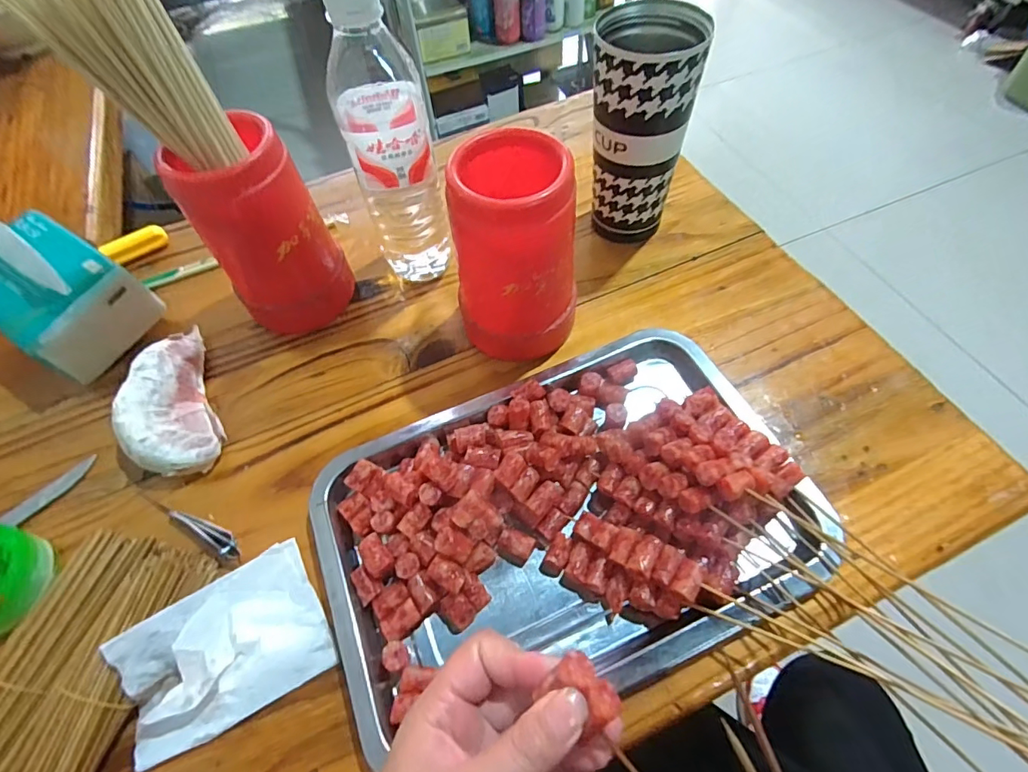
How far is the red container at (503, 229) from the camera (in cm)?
36.0
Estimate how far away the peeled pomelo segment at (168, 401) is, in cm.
38.8
